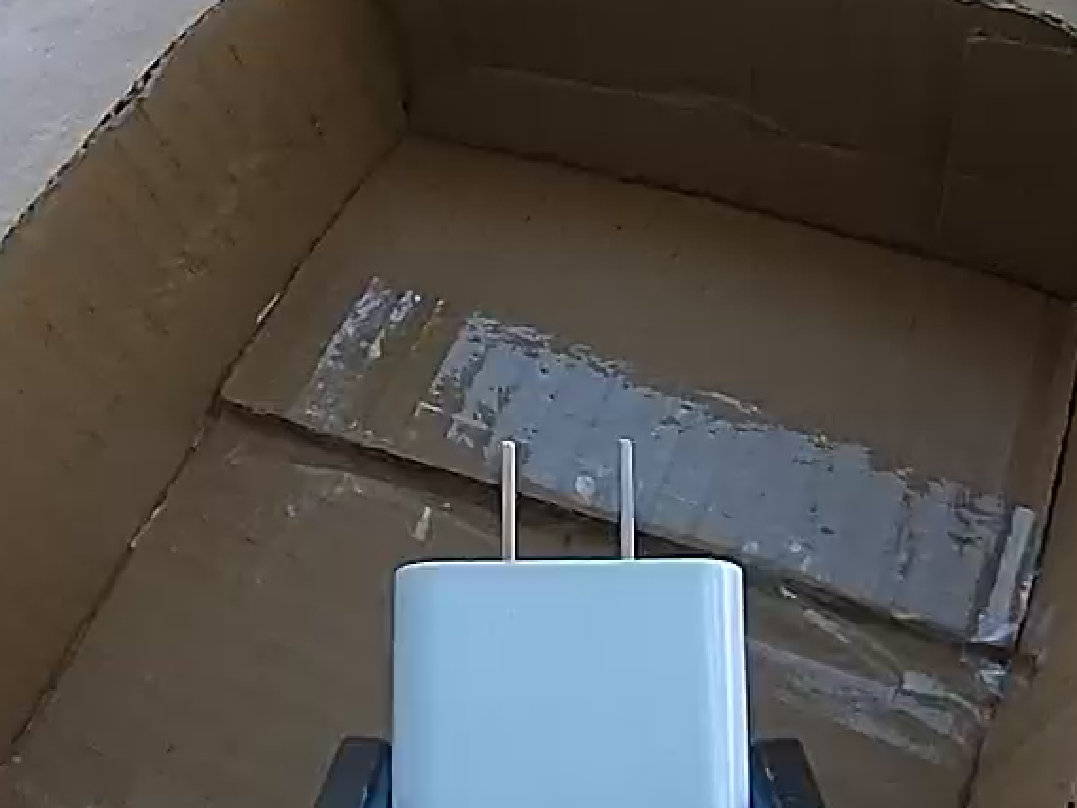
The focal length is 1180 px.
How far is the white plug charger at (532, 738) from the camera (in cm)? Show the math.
Real span ≈ 3.4 cm
Edges: (393, 740), (748, 737)
Span in pixels = √((748 - 393)² + (740 - 737)²) = 355 px
Distance = focal length · real span / span in pixels = 1180 · 3.4 / 355 = 11.3 cm
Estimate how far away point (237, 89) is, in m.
0.210
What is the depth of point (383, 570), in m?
0.204
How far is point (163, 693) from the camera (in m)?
0.196
